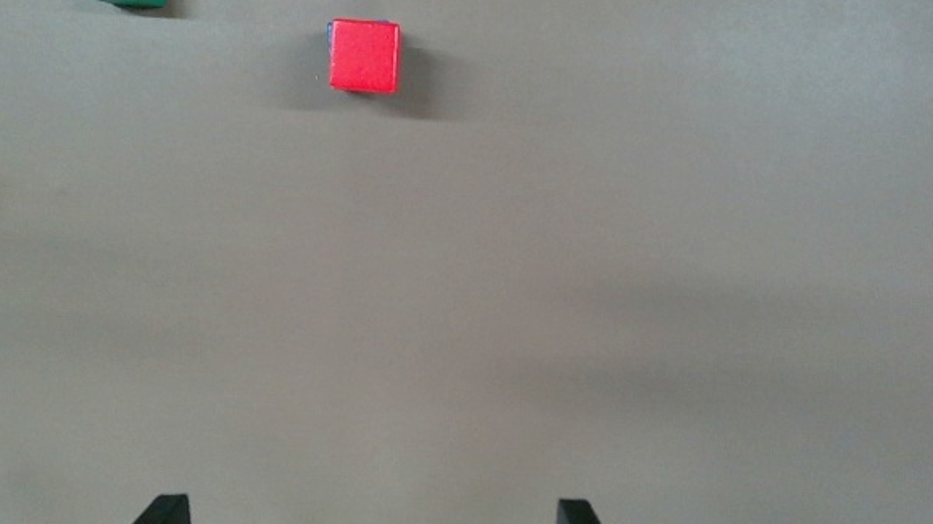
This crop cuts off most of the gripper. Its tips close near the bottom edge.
(1) how much further does the gripper need to advance to be level with the red block at (361, 44)
Solution: Measured along the approach axis, the fingertips are short of the red block at (361, 44) by 0.32 m.
(2) Please say if the red block at (361, 44) is on the left or right of the tool.
Solution: The red block at (361, 44) lies to the gripper's left.
(3) To aim the TCP right at the red block at (361, 44), is that up or down in the image?
Solution: As shown by the wrist cam, the gripper reaches the red block at (361, 44) in aim by moving up.
